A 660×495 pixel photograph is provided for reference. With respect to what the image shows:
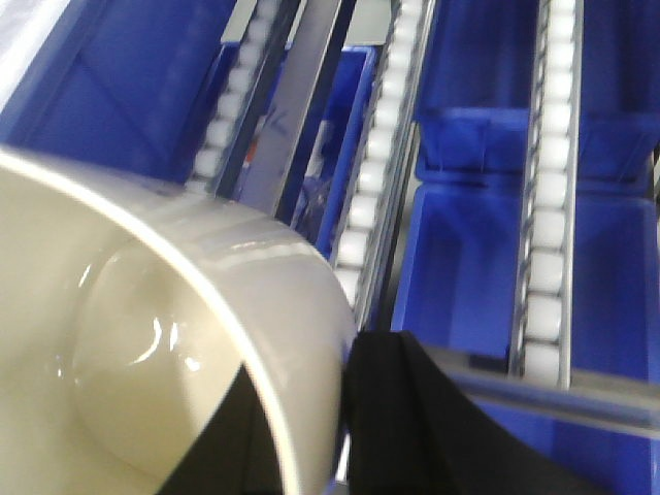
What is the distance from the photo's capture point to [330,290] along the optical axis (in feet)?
0.393

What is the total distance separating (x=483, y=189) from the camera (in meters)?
0.852

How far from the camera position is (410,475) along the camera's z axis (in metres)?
0.072

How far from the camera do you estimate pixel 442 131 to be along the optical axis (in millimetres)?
777

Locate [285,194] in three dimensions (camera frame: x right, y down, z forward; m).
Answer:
(-0.037, -0.033, 0.441)

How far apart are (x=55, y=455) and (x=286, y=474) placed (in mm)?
109

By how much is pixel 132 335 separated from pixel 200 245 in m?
0.100

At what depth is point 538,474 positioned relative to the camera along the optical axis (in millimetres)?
66

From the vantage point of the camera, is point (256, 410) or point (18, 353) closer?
point (256, 410)

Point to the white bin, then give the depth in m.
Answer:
(156, 341), 0.169 m

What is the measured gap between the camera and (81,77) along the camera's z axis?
370 mm

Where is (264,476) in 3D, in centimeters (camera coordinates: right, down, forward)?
(-0.9, 3.4, 7.2)

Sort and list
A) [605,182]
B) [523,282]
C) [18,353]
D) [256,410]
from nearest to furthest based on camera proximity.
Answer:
[256,410] < [18,353] < [523,282] < [605,182]

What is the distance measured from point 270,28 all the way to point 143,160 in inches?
8.50

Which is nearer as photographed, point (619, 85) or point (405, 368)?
point (405, 368)

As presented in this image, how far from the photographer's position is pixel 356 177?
0.460m

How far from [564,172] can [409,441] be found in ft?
1.265

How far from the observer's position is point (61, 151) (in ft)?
1.170
